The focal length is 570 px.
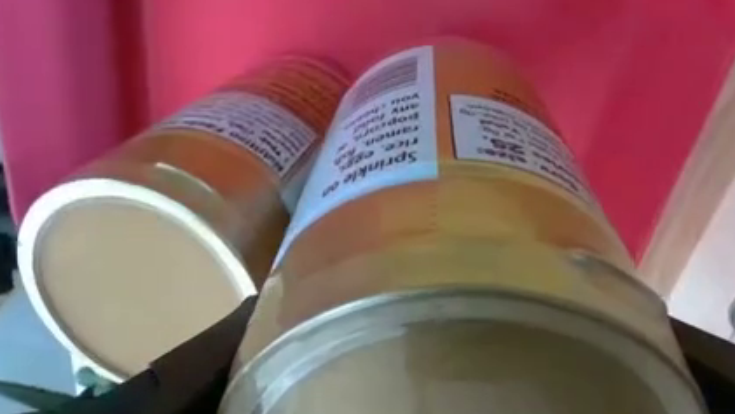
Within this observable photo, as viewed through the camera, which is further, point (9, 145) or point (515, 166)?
point (9, 145)

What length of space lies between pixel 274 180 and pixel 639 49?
127mm

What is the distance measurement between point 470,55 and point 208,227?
0.070 meters

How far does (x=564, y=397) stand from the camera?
6.2 cm

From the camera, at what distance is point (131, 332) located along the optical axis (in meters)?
0.138

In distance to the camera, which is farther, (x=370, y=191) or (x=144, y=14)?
(x=144, y=14)

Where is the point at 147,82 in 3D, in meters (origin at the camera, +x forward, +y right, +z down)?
(0.221, -0.084, -0.048)

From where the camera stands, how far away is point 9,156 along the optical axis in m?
0.189

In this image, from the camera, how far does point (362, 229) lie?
7.2 centimetres

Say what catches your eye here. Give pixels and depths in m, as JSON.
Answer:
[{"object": "tan cylinder", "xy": [460, 280], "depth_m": 0.059}, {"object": "pink bin", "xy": [556, 11], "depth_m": 0.185}]

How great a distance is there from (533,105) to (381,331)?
0.233 feet

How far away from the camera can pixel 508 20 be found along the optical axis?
190 mm

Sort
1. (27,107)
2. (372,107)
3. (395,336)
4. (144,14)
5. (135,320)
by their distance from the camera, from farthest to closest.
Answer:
(144,14) → (27,107) → (135,320) → (372,107) → (395,336)

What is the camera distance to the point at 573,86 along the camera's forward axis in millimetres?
192

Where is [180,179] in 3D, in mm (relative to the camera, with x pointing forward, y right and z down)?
(122, -40, -6)

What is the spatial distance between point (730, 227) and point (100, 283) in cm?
21.4

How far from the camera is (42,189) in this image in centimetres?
20.1

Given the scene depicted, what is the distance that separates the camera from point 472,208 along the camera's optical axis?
0.235 ft
